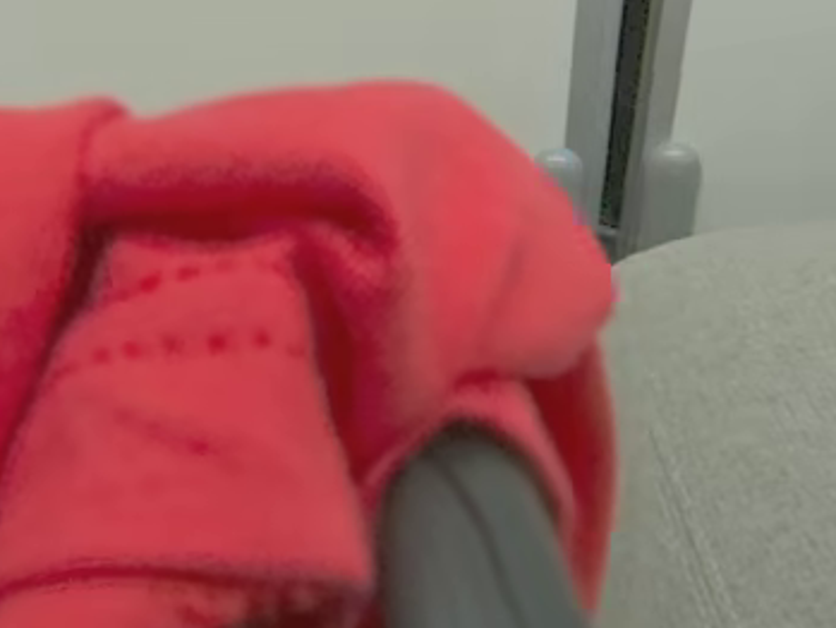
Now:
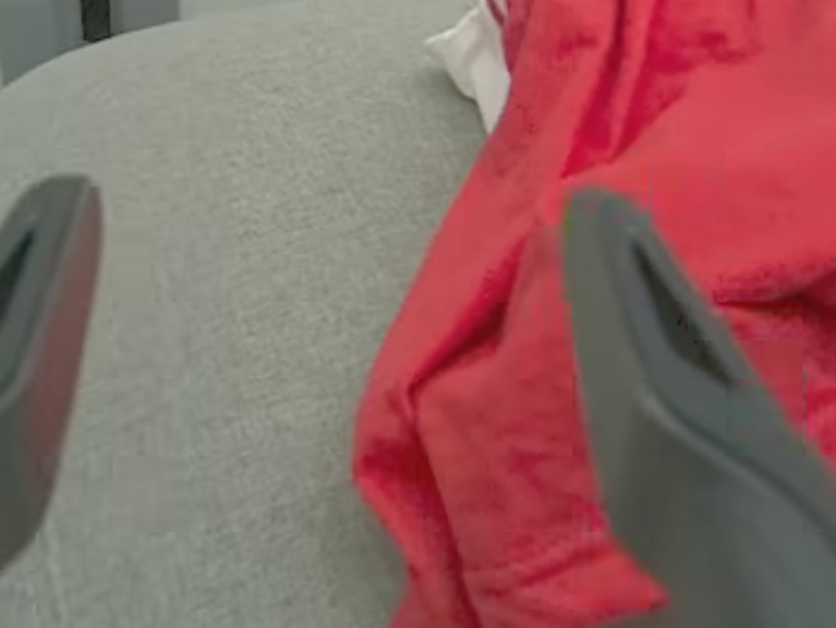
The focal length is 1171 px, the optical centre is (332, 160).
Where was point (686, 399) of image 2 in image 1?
moved
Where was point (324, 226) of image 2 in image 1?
out of view
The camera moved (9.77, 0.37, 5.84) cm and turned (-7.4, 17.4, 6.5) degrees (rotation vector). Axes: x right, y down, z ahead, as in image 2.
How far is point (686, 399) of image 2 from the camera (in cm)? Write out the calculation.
Same point in image 1: it moved, so can't triangulate
Depth by eye ≈ 7.9 cm
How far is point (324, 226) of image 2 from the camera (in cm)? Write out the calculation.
Same point in image 1: out of view, so can't triangulate
Depth by eye ≈ 34.5 cm
